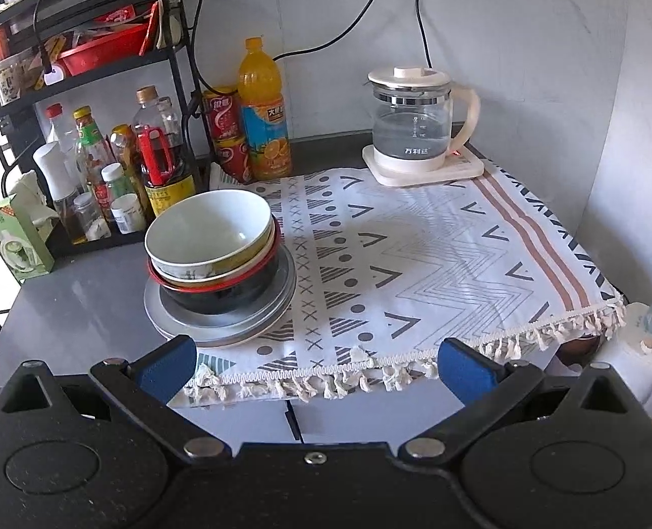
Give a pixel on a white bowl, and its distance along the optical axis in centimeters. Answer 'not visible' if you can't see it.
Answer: x=211, y=229, 46.9 centimeters
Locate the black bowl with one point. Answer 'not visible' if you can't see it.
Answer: x=224, y=296
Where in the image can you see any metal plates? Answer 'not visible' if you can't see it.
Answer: x=224, y=325
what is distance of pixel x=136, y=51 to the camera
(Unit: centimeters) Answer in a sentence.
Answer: The estimated depth of pixel x=136, y=51 from the camera is 46.7 centimeters.
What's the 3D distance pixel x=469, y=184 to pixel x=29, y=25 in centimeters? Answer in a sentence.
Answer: The actual distance between pixel x=469, y=184 and pixel x=29, y=25 is close to 92.4 centimeters.
